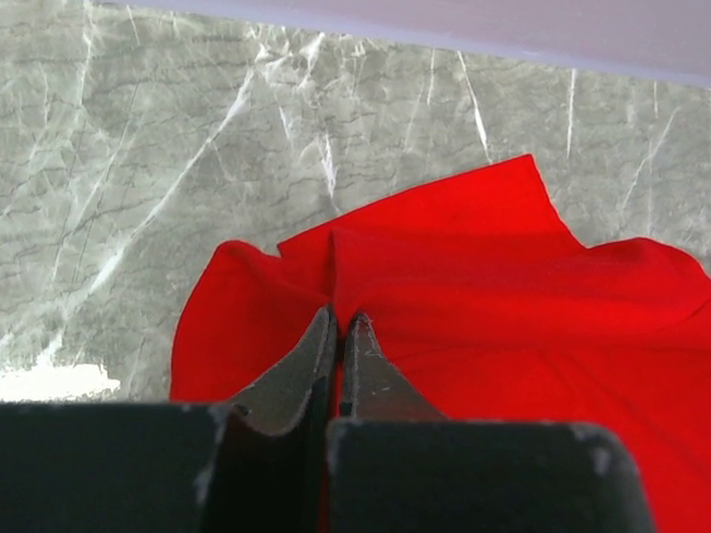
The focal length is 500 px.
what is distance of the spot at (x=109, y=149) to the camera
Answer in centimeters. Roughly 20.7 centimeters from the viewpoint.
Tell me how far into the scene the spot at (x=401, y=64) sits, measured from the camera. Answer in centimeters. The depth is 27.1 centimeters.
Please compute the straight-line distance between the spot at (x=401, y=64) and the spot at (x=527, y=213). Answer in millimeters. Looks like 109 millimeters.
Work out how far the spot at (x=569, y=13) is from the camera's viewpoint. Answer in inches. Looks like 10.9 inches.
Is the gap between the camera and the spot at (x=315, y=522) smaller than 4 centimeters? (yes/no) no
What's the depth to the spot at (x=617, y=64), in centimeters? 34.0 centimeters.
